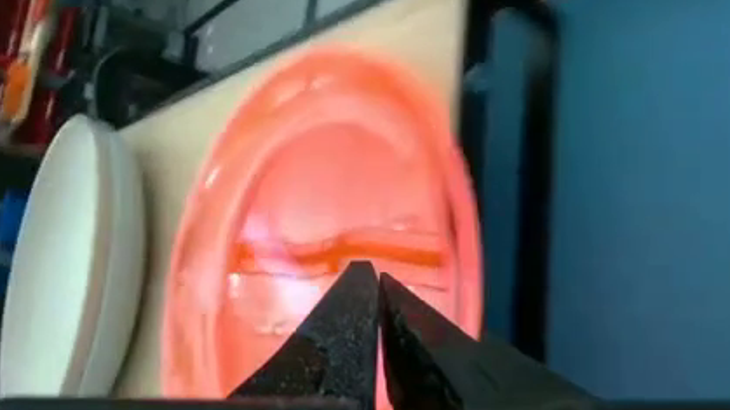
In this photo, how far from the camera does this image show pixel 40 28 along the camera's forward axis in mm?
2299

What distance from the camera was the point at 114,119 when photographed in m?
0.471

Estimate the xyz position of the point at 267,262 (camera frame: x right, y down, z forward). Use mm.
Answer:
(-36, 21, 206)

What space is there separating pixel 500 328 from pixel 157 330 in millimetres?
181

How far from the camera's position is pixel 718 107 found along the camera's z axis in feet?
0.484

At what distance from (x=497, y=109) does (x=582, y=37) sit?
0.145 ft

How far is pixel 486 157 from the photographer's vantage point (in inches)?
6.09

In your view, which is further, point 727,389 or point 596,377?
point 596,377

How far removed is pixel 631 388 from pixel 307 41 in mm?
153

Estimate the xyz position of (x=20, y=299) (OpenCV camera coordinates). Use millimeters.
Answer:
(-227, 62, 351)

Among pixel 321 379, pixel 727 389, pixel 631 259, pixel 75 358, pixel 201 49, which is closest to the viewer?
pixel 321 379

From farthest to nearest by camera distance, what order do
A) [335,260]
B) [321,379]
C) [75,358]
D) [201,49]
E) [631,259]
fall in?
1. [201,49]
2. [75,358]
3. [335,260]
4. [631,259]
5. [321,379]

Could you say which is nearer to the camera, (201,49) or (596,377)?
(596,377)

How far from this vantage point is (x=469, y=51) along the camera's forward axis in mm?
155

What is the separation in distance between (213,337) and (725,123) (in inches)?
7.22

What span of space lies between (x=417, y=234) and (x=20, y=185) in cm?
411.7

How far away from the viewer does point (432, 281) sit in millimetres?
146

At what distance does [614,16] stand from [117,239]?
0.228 metres

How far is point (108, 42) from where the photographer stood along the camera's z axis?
2386 mm

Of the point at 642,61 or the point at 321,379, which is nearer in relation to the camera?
the point at 321,379

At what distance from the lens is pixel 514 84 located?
166mm

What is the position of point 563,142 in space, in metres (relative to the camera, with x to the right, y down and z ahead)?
(0.060, -0.019, 0.177)

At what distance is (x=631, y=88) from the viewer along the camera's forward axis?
165mm
